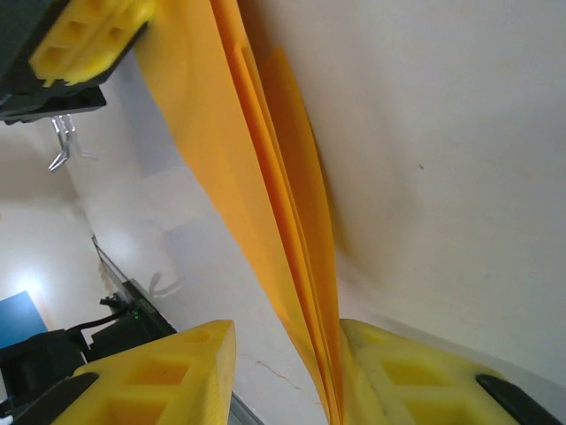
camera distance: point <132, 340> less than point <379, 115>? Yes or no?
no
closer to camera: point <28, 104> or point <387, 287>? Tell me briefly.
Point <387, 287> is closer to the camera.
If I'm looking through this camera, how far away is point <209, 329>, in inches? Tell me briefly.
I'd estimate 3.3 in.
What's the depth of point <335, 312> in this frame, in inches? Tell me briefly.
Around 3.6 in.
Guess how far point <343, 170> is from the lens. Give it in inches. Tell me briefly.
About 3.4 in from the camera.
